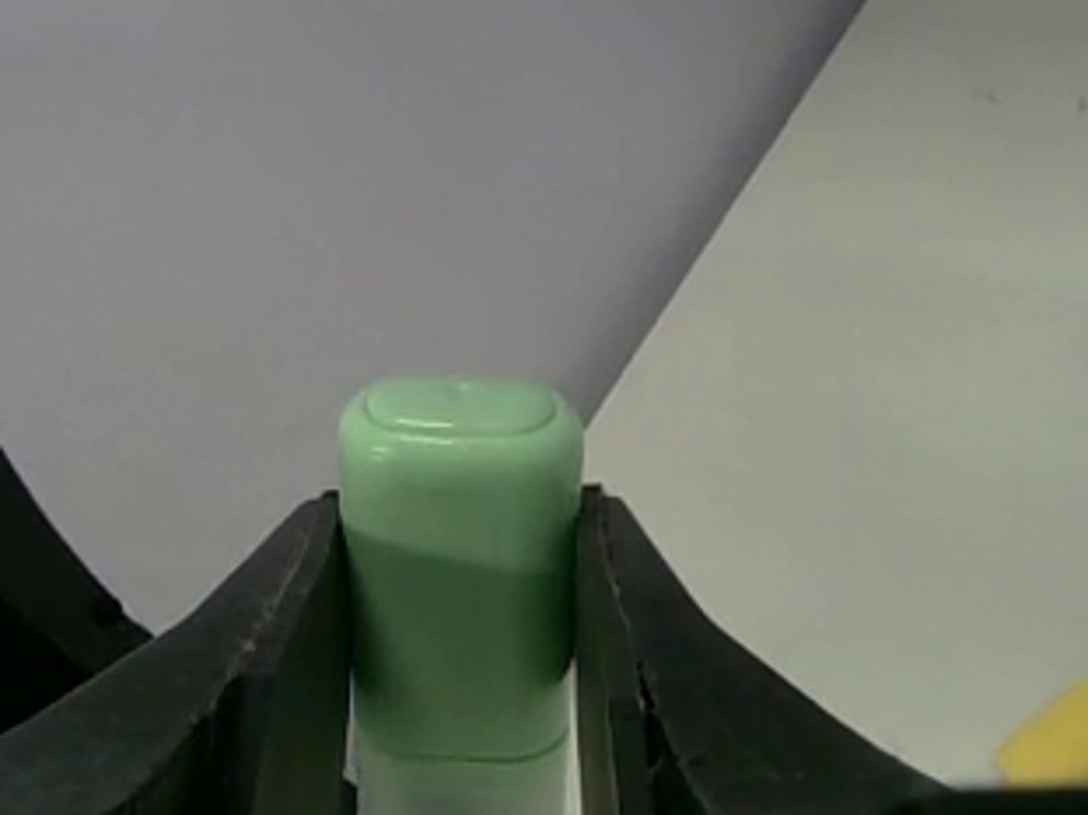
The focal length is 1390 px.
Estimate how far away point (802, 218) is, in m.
0.652
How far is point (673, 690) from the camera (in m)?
0.093
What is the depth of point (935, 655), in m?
0.464
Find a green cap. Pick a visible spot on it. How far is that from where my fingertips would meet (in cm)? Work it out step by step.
Where the fingertips would meet: pixel (465, 539), depth ~ 14.9 cm
Green cap: pixel (463, 470), depth ~ 12.9 cm
Forward = object depth - fingertip depth = 12.9 - 14.9 = -2.0 cm
Right of the fingertips ~ 0.1 cm
Down from the fingertips ~ -0.9 cm
Distance = sqrt(forward**2 + right**2 + down**2) = sqrt((-2.0)**2 + 0.1**2 + (-0.9)**2) = 2.2 cm
